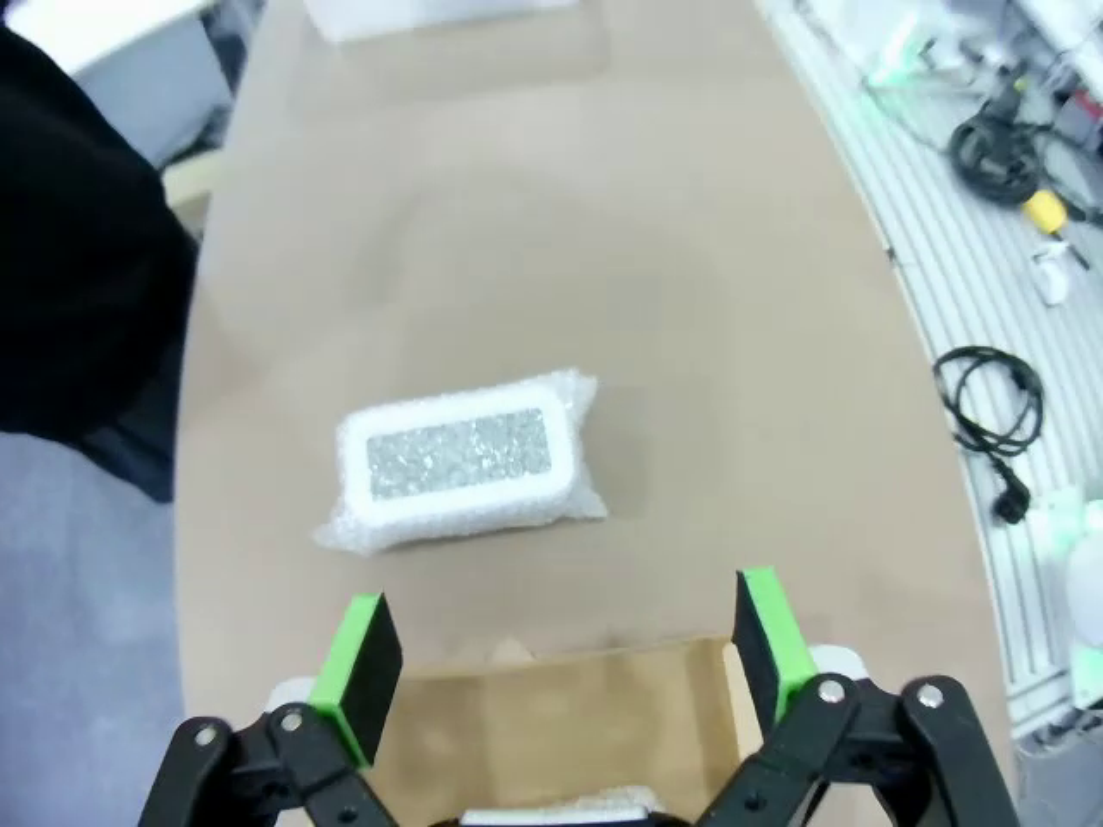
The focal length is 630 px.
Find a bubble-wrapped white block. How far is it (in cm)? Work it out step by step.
Position in the image: (473, 460)
Opposite edges: (342, 480), (581, 444)
Size in pixels = sqrt((581 - 342)**2 + (480 - 444)**2) = 242 px
Actual size ~ 14.7 cm
Depth = focal length * actual size / size in pixels = 630 * 14.7 / 242 = 38.3 cm
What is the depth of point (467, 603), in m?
0.394
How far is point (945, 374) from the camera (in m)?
0.571
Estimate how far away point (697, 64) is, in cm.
54.6
